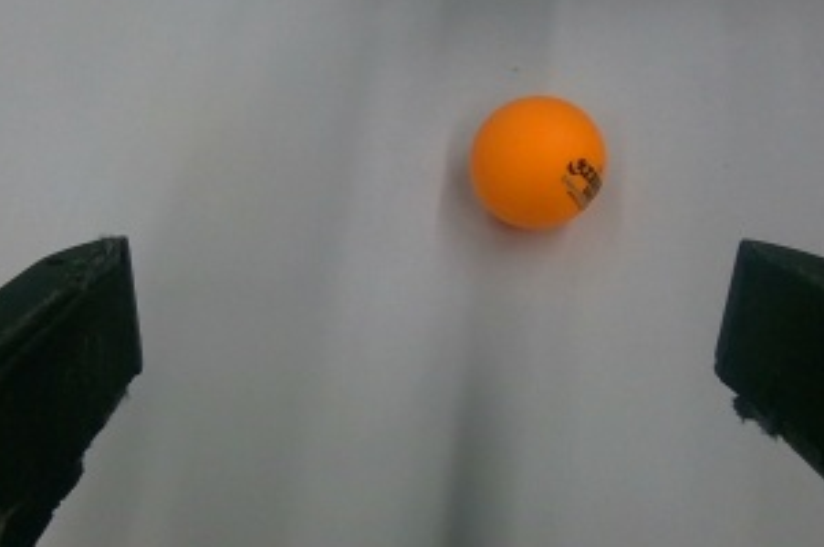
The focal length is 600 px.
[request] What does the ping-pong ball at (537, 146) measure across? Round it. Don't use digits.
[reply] four centimetres
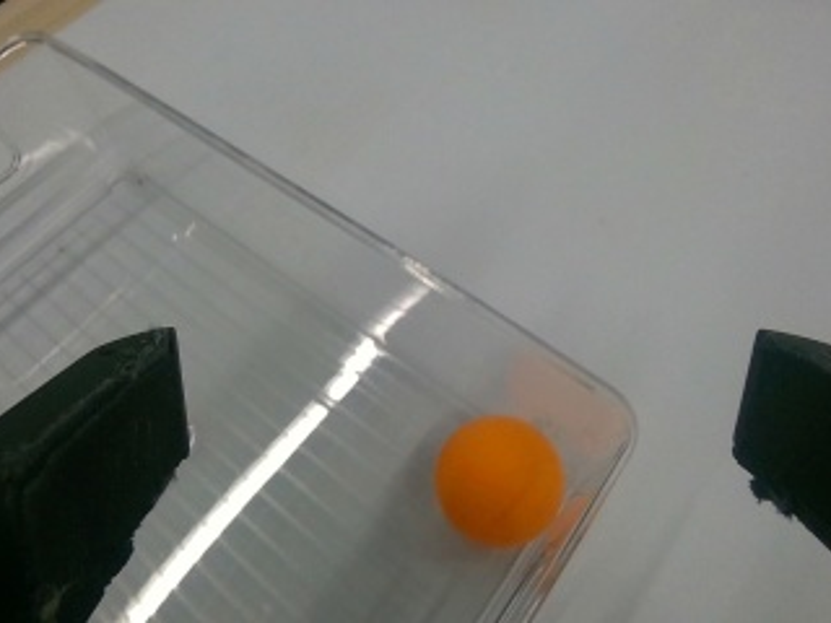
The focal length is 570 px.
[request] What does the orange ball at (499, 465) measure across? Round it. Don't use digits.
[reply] four centimetres
